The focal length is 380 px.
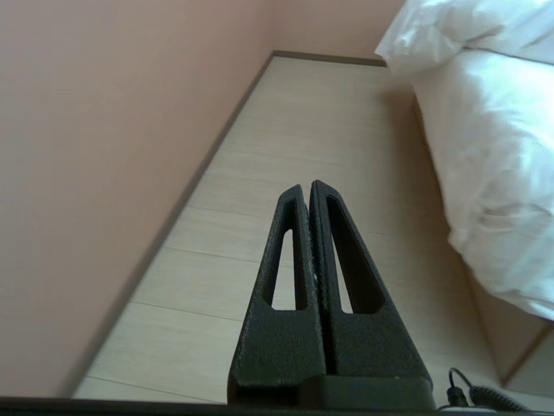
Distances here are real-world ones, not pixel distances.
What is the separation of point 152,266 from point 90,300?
0.821 ft

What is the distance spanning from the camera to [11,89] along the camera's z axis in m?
0.51

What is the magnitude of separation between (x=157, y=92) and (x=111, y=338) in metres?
0.60

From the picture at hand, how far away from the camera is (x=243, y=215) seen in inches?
47.25

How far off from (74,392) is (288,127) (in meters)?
1.30

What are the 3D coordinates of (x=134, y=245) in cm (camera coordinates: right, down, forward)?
(-35.7, 9.4, 93.8)

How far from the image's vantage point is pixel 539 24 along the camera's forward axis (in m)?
0.71

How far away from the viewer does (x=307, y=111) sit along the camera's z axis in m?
1.87

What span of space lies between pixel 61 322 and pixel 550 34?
3.445 ft

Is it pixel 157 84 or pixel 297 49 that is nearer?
pixel 157 84

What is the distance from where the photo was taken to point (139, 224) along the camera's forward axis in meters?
0.95

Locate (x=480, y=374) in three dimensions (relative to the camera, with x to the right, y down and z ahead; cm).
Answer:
(44.2, 36.2, 80.7)

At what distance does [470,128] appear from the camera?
67.2cm

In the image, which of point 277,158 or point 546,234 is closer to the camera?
point 546,234

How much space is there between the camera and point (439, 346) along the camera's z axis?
858mm

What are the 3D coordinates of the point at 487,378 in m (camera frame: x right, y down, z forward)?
(0.455, 0.368, 0.800)

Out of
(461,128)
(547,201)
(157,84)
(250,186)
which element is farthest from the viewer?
(250,186)

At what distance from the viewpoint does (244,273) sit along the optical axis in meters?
1.01

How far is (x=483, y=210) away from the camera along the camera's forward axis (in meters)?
0.57

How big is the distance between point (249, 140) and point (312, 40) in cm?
125.9

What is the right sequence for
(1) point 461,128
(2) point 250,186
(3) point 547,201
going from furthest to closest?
(2) point 250,186, (1) point 461,128, (3) point 547,201

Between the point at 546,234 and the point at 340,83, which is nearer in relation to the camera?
the point at 546,234

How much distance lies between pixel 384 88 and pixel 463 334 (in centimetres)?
162.0
